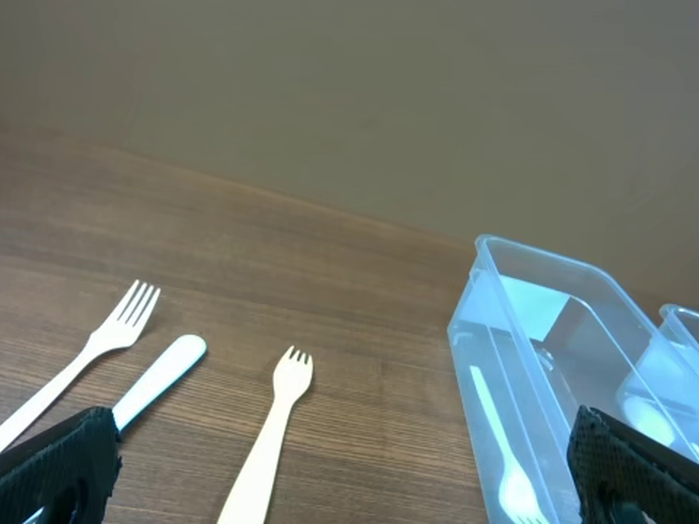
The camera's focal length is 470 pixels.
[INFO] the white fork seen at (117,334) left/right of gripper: Left.
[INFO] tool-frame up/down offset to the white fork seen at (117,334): Down: 11.7 cm.
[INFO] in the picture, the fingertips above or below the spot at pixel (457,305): Below.
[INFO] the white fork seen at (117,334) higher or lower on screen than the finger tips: Higher.
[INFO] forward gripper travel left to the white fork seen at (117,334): 20.3 cm.
